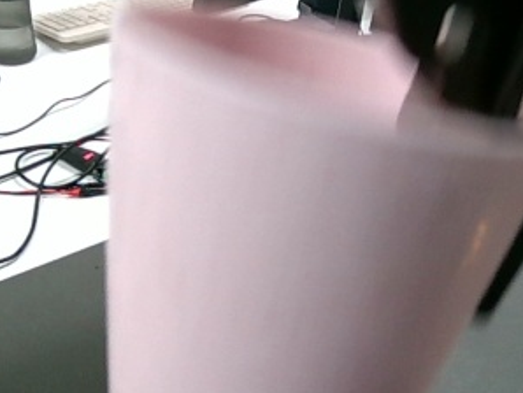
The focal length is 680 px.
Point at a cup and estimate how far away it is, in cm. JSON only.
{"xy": [306, 265], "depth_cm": 13.8}
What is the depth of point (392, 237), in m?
0.14
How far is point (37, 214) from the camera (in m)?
0.77
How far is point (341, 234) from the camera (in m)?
0.13
